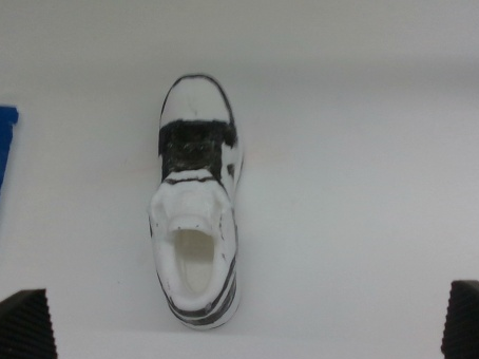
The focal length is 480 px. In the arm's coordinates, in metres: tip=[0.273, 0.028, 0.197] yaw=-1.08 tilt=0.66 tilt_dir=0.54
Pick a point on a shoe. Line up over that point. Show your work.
Shoe: at (197, 201)
Spot straight below the gripper: (257, 337)
Offset right in the image ≈ -0.032 m
Offset up in the image ≈ 0.068 m
Image right, in the arm's axes = (cos(yaw), sin(yaw)) = (cos(-1.08), sin(-1.08)) = (0.471, -0.882)
Image up, in the arm's axes = (-sin(yaw), cos(yaw)) = (0.882, 0.471)
Move = offset right × image right + offset up × image up = -0.032 × (0.471, -0.882) + 0.068 × (0.882, 0.471) = (0.045, 0.060) m
Target = tip + move = (0.273, 0.028) + (0.045, 0.060) = (0.318, 0.088) m
Distance to move = √(0.045² + 0.060²) = 0.075 m
Lined up to begin with (within 0.02 m)? 0.075 ≥ 0.02, so no
